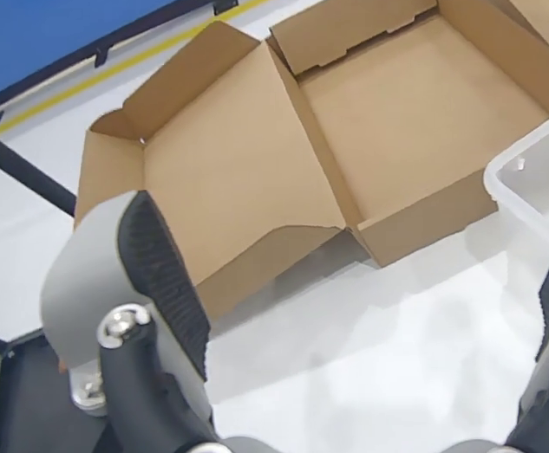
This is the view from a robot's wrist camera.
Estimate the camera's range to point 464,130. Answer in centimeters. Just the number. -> 37.1
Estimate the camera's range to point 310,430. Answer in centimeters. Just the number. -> 29.4
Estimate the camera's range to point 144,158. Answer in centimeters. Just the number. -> 50.6
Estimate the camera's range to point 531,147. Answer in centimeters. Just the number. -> 23.6
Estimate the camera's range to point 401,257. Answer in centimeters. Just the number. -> 32.7
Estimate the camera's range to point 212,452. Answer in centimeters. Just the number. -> 6.7
